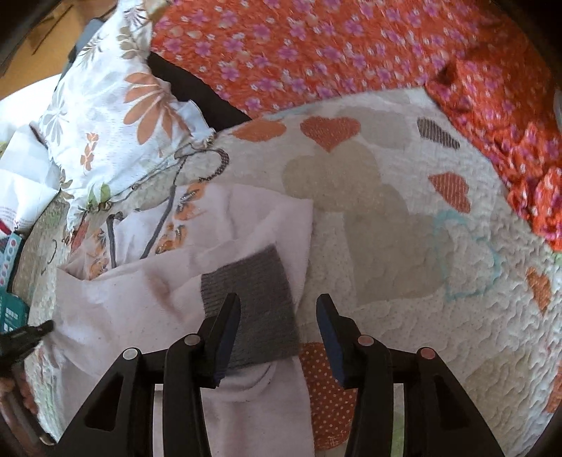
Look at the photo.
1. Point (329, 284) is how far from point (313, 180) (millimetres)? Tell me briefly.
Looks like 118 mm.
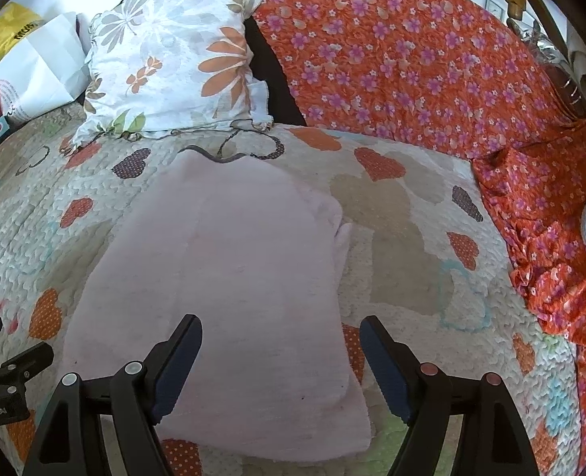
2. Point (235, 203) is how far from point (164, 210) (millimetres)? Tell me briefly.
Looks like 64 mm.
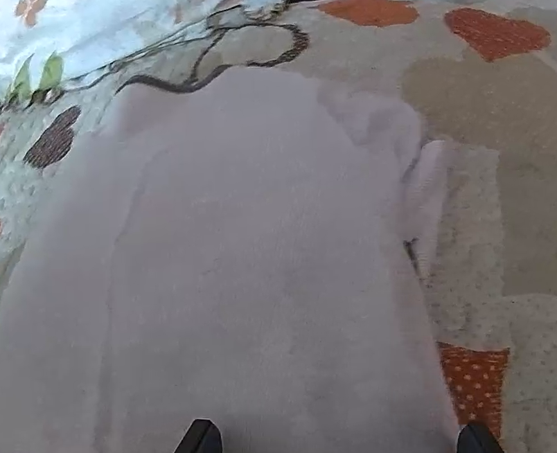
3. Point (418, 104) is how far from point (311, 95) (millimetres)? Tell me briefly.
Looks like 75 mm.
